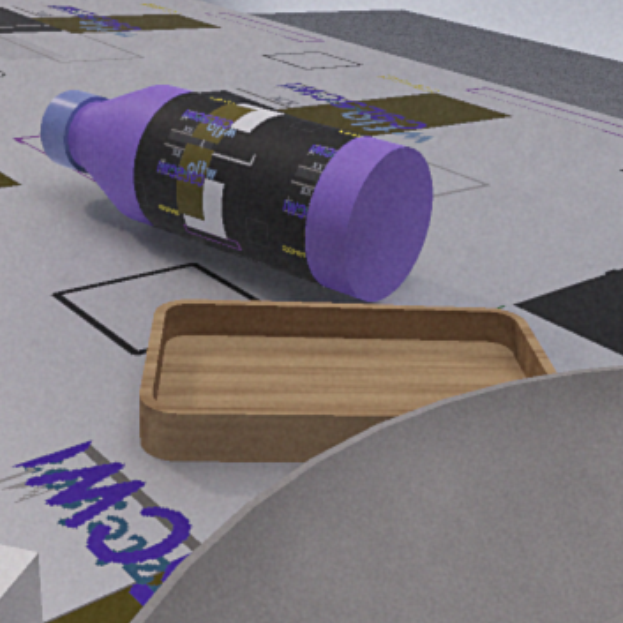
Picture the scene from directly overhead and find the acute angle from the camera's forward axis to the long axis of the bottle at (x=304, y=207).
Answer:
54°
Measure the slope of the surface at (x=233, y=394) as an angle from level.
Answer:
0°
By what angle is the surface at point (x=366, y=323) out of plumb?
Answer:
0°
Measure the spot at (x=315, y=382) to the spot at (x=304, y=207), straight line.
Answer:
0.064 m
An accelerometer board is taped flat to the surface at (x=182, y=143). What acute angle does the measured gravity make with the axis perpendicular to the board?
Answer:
55°
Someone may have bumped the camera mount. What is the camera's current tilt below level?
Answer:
24°
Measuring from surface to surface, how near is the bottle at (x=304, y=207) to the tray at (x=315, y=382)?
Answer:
0.016 m
